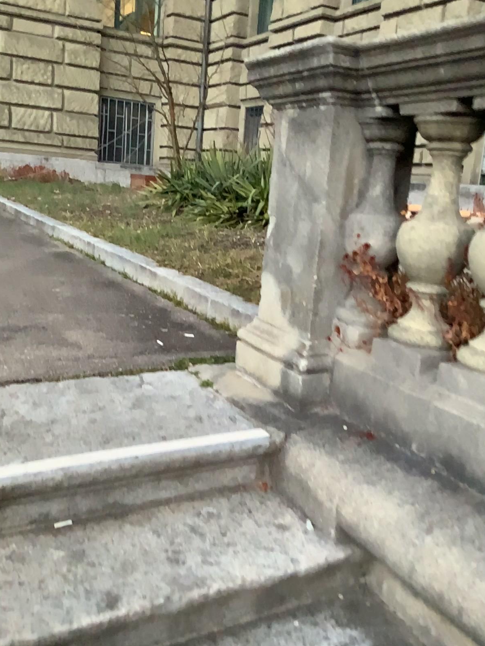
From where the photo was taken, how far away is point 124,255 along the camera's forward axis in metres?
4.30

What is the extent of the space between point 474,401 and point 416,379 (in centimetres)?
19

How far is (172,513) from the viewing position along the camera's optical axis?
1.63 metres

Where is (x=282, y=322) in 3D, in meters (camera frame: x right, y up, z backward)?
(0.13, 0.00, -2.08)

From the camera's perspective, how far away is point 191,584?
1.40 metres

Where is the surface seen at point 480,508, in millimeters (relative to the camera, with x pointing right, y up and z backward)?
(529, -410, -1451)

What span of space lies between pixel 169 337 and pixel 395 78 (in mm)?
1421

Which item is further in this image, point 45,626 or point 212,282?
point 212,282

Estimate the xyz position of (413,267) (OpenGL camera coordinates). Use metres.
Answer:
(0.46, 0.15, -1.71)

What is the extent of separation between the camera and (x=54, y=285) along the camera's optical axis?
3542 mm

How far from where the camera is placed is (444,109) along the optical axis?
159cm

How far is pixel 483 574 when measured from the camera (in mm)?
1230

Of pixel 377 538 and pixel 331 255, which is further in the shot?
pixel 331 255

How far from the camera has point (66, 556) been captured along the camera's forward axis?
1.43 m

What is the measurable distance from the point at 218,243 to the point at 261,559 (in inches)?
123

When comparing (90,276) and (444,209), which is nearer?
(444,209)

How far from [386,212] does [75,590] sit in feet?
4.27

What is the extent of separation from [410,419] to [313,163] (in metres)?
0.81

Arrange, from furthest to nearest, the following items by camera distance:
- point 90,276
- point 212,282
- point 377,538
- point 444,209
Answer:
point 90,276 > point 212,282 > point 444,209 > point 377,538

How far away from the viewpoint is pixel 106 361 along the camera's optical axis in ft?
7.55

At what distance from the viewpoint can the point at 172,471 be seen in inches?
66.3

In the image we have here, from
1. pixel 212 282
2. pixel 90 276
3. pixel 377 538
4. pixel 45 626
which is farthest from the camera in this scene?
pixel 90 276

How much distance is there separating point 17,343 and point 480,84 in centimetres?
181
